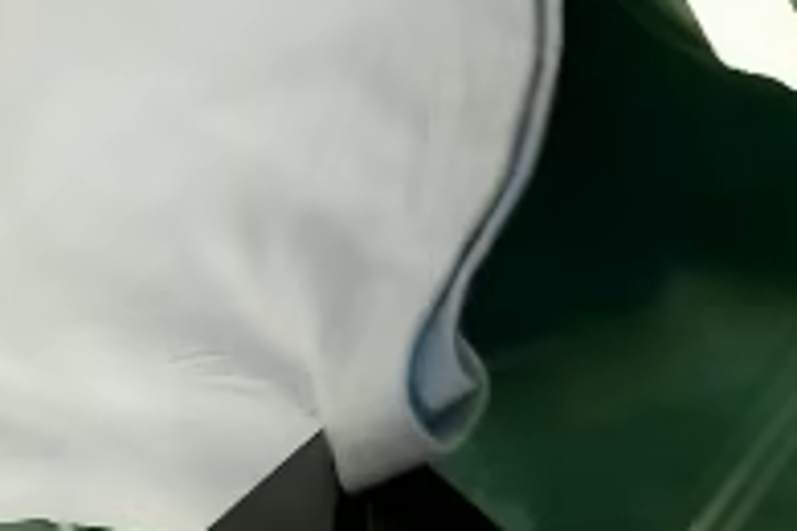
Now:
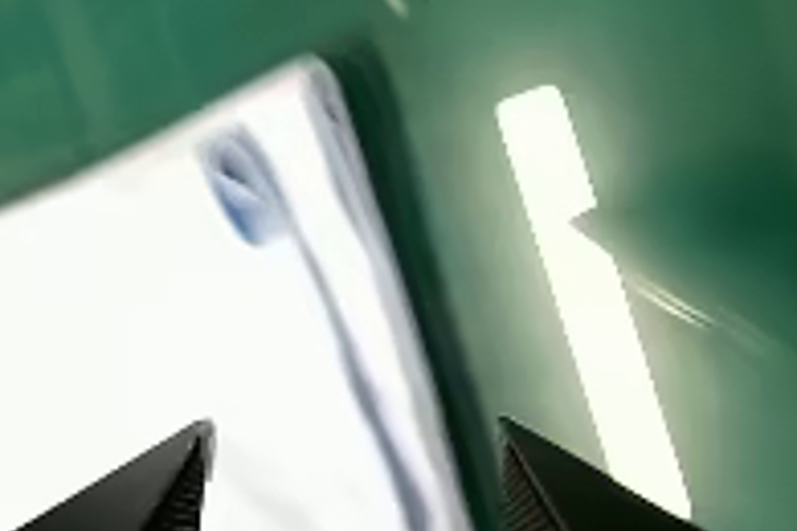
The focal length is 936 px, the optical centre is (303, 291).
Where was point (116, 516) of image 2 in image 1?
on the gripper
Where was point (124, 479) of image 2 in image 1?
on the gripper
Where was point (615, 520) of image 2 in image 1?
on the gripper
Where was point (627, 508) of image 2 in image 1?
on the gripper
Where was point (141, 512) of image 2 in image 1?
on the gripper
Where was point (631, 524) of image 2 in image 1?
on the gripper
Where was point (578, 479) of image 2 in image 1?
on the gripper
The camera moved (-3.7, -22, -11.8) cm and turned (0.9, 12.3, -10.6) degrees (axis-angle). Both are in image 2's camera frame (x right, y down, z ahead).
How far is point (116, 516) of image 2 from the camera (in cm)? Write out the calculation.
Match in image 1: it moves with the camera, so can't triangulate
Depth ≈ 12.6 cm
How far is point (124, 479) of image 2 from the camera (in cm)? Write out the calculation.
Match in image 1: it moves with the camera, so can't triangulate
Depth ≈ 13.9 cm
